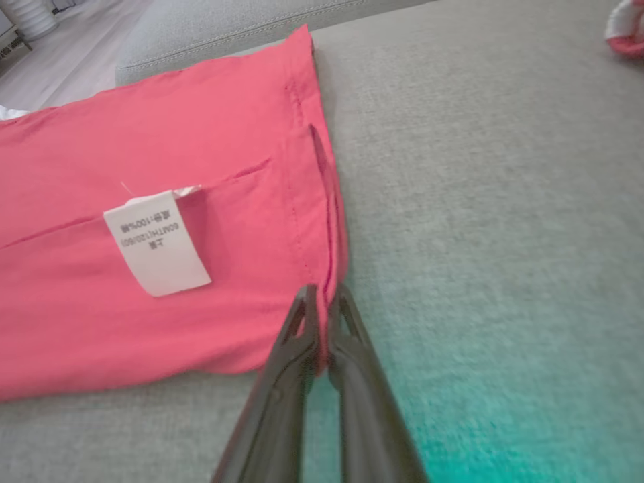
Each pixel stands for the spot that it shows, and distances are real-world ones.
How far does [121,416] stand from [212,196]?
0.314 ft

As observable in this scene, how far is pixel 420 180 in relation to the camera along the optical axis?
0.444ft

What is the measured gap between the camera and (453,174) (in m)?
0.134

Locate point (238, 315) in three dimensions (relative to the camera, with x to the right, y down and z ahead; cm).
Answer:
(-2.9, 2.6, 11.3)

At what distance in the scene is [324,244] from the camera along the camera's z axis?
0.384 ft

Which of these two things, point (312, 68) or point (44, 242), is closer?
point (44, 242)

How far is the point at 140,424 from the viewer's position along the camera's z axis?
99 mm

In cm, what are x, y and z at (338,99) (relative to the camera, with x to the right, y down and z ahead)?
(0.9, -7.7, 18.6)

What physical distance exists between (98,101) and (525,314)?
0.317m

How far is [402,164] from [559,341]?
0.087 meters

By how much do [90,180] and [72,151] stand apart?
49 mm

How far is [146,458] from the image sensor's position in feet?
0.304

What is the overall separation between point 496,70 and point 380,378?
178 mm

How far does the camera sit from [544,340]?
0.092 metres

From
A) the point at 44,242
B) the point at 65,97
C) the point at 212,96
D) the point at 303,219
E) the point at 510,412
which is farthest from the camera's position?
the point at 65,97

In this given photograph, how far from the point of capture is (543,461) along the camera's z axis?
0.076 meters

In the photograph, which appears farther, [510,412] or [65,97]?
[65,97]

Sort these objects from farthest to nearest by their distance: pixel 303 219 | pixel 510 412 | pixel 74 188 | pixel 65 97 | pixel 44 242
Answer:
pixel 65 97 > pixel 74 188 > pixel 44 242 > pixel 303 219 > pixel 510 412

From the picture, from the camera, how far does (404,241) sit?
119 mm

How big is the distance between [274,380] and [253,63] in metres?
0.234

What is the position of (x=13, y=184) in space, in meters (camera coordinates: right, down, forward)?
(-0.195, -0.037, 0.202)

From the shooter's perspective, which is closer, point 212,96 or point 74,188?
point 74,188

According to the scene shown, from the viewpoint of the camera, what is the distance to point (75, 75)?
1675mm
